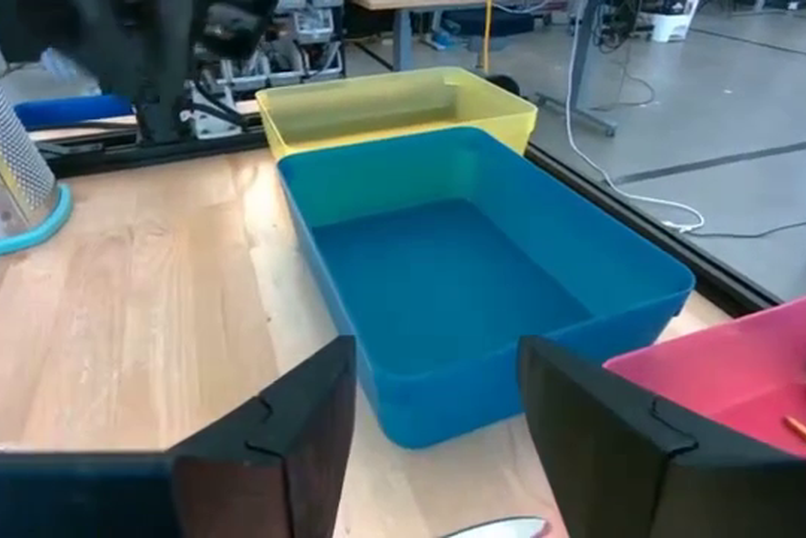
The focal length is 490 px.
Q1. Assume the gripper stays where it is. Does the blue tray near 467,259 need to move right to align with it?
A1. No.

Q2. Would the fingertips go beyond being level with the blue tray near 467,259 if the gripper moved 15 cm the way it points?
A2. No.

